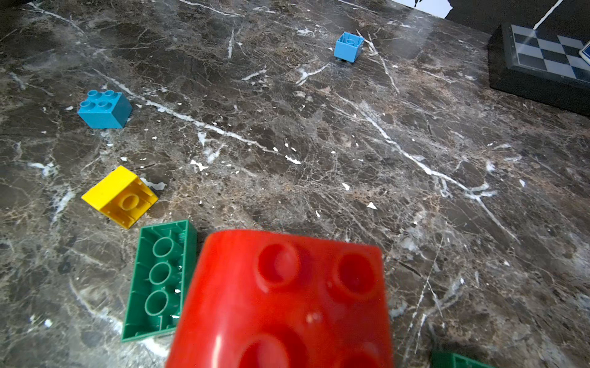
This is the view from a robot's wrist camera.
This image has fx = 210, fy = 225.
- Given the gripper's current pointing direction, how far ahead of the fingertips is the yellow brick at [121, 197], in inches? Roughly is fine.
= 3
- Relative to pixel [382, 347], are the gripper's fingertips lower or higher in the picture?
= Higher
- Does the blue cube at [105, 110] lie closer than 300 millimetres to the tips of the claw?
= Yes
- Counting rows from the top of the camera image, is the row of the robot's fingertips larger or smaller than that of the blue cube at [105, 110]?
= Larger
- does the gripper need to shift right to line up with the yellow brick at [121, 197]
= No
